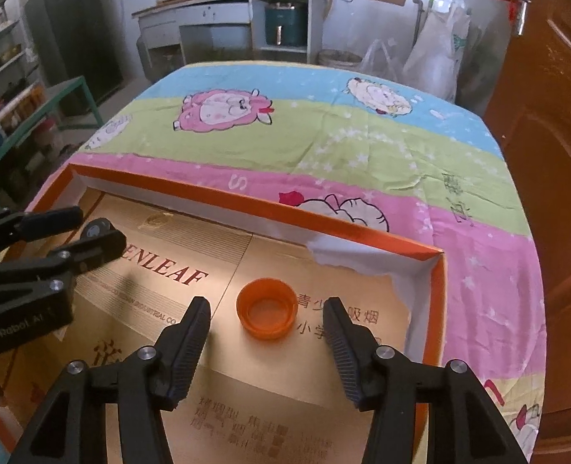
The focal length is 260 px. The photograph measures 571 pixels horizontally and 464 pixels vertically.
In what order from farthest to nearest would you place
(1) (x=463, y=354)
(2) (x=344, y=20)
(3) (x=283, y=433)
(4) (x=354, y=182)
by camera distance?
(2) (x=344, y=20) > (4) (x=354, y=182) > (1) (x=463, y=354) > (3) (x=283, y=433)

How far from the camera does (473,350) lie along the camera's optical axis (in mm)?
120

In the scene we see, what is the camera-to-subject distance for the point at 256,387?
4.25 inches

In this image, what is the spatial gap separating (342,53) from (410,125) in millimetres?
1590

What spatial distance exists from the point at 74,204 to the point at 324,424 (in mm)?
262

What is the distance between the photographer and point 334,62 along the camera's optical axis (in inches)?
50.43

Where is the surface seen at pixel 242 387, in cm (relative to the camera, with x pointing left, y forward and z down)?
(2.0, 10.7, 7.5)

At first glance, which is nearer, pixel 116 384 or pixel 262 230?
pixel 116 384

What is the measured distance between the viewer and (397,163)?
0.21 metres

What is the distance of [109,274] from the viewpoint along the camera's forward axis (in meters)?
0.14

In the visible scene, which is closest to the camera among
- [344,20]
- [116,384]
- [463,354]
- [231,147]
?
[116,384]

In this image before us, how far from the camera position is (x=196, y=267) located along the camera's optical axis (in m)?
0.15

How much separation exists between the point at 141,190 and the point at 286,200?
0.351ft

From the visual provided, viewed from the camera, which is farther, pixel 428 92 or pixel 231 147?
pixel 428 92

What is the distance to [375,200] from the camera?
186mm

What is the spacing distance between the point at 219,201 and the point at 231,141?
0.10 meters

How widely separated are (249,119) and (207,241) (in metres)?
0.15

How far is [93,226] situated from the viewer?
151 mm

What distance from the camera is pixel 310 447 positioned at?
0.09m

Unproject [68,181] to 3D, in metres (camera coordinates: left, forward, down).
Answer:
(0.200, 0.173, -0.048)

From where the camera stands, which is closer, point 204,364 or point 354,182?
point 204,364

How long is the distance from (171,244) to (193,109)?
19.5 cm

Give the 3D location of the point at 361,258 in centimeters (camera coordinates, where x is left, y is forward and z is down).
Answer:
(-4.4, 14.4, 1.5)
